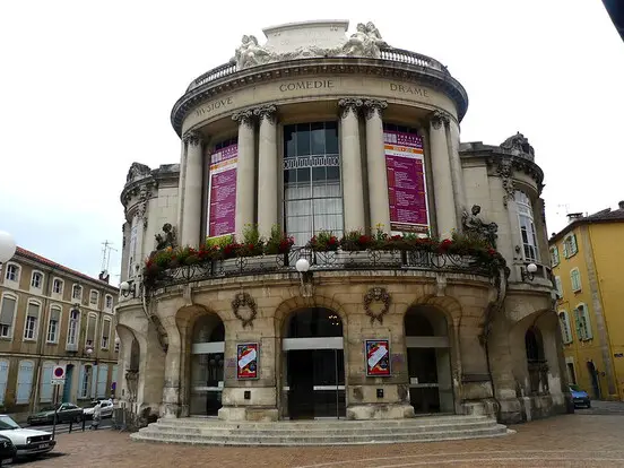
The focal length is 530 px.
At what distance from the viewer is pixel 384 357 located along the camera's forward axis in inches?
769

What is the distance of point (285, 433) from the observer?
57.5ft

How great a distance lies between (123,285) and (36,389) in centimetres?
2056

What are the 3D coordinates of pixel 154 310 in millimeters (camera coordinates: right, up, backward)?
(-6935, -3353, -23163)

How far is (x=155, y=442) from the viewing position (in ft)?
62.1

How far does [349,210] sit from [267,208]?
11.8 ft

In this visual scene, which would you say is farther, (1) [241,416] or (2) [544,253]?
(2) [544,253]

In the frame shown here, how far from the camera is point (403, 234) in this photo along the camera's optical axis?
2299 cm

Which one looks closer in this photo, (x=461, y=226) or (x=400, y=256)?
(x=400, y=256)

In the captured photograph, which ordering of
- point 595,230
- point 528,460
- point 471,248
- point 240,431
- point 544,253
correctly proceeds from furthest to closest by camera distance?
point 595,230, point 544,253, point 471,248, point 240,431, point 528,460

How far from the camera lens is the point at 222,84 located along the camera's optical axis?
83.0ft

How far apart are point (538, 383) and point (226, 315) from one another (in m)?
15.9

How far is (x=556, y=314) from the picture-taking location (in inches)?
1086

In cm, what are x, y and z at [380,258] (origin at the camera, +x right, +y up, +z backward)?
(267, -95, -2066)

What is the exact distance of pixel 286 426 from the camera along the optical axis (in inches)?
717

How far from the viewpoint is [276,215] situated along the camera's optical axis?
76.7 feet

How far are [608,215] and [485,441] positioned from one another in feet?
105

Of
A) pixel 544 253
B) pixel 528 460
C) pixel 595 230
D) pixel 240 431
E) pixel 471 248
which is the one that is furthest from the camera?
pixel 595 230

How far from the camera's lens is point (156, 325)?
2394cm

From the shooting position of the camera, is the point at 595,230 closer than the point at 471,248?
No

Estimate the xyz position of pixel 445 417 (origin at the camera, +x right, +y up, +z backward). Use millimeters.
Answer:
(4861, -6665, -19252)

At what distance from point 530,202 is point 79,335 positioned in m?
40.0

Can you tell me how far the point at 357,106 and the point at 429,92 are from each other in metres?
3.99
